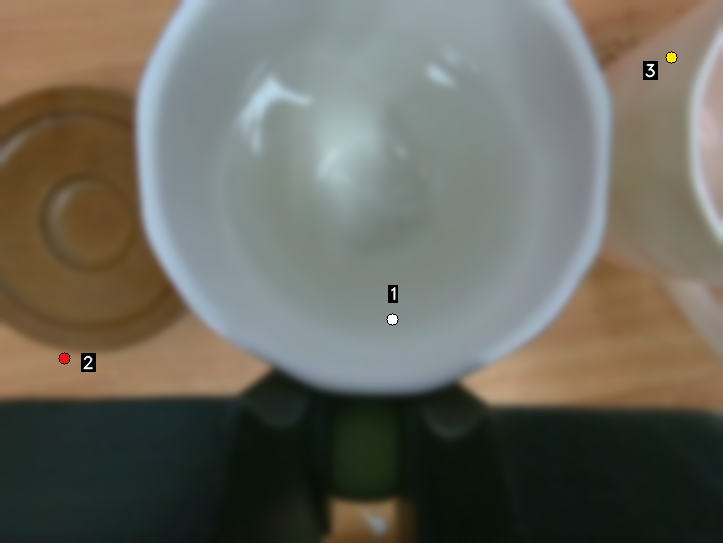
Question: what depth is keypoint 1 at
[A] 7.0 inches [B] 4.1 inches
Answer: [B] 4.1 inches

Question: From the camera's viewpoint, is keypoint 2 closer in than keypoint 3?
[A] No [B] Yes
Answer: [A] No

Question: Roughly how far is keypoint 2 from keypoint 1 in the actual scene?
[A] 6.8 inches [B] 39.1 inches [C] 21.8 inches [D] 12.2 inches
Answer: [A] 6.8 inches

